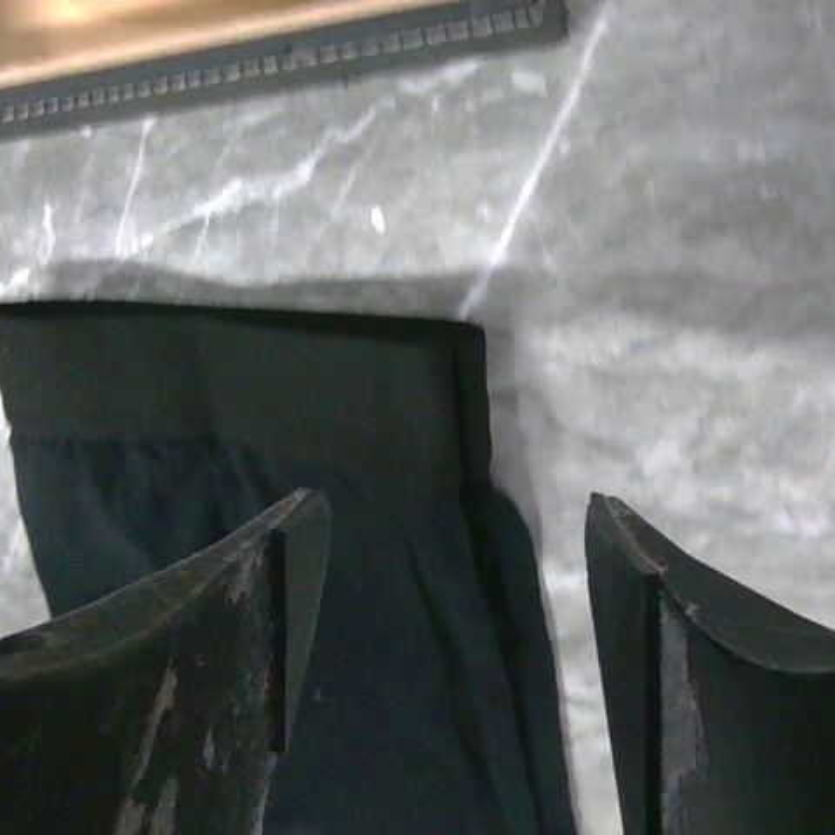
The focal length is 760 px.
| the black cloth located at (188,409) L-R distance from jaws | left: 9 centimetres |
| the black cloth along-axis offset from the gripper tips | 8 centimetres |
